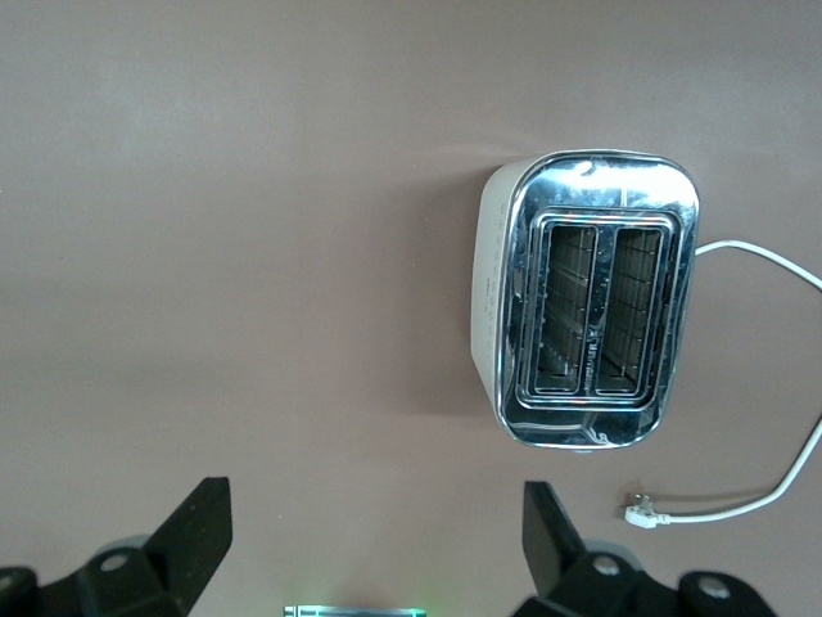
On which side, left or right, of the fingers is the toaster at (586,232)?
Looks like right.

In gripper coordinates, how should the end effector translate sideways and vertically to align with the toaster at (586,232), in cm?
Move 15.0 cm right and 9.5 cm up.

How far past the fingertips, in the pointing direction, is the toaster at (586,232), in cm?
Roughly 24.3 cm.

